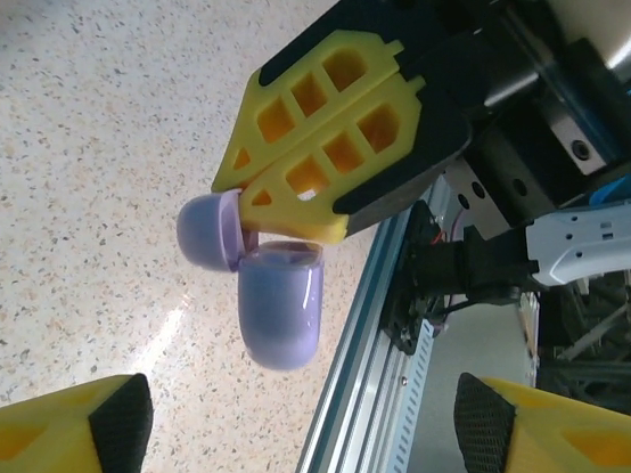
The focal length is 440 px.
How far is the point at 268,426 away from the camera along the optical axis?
331mm

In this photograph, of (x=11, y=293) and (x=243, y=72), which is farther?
(x=243, y=72)

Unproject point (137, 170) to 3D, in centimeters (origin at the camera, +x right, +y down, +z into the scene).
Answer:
(-11.3, -4.2, 27.7)

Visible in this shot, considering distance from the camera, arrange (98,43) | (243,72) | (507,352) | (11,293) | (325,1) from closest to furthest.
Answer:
1. (11,293)
2. (98,43)
3. (243,72)
4. (325,1)
5. (507,352)

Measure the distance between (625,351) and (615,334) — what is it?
0.129m

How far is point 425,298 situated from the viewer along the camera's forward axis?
53.6 centimetres

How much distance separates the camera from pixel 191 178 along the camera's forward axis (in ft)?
1.015

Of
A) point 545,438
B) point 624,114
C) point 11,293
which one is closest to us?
point 545,438

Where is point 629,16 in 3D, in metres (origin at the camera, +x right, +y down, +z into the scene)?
(0.067, -0.047, 0.097)

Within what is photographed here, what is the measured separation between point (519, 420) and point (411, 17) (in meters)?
0.096

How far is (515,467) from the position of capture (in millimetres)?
71

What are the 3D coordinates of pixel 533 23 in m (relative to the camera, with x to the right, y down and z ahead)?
(0.055, -0.053, 0.112)

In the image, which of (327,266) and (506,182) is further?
(327,266)

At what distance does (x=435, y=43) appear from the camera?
112 mm

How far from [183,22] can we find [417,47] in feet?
0.884

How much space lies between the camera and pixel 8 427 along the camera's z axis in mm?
68

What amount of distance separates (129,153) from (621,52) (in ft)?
0.828

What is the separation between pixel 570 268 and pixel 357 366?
0.714 ft

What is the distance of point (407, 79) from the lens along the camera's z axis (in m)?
0.113

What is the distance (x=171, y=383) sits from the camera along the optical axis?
0.899ft

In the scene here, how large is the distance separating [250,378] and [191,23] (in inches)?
10.64

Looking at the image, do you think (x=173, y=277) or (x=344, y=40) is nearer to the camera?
(x=344, y=40)

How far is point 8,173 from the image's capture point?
0.218 metres
